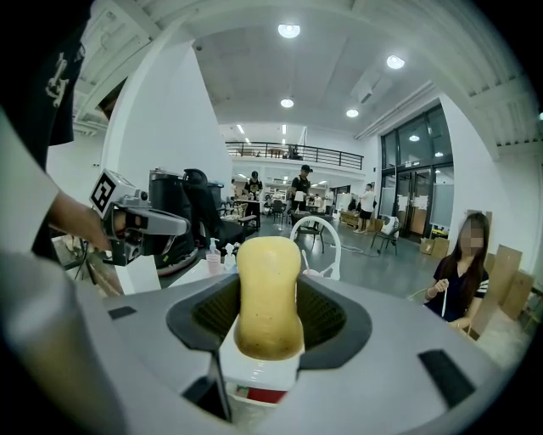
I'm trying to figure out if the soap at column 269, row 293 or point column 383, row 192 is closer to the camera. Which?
soap at column 269, row 293
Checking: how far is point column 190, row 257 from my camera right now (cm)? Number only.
133.3
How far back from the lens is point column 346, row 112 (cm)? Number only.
417.0
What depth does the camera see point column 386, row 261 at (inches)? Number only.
70.7
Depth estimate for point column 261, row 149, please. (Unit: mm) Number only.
6088
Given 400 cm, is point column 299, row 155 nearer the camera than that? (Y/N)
N.
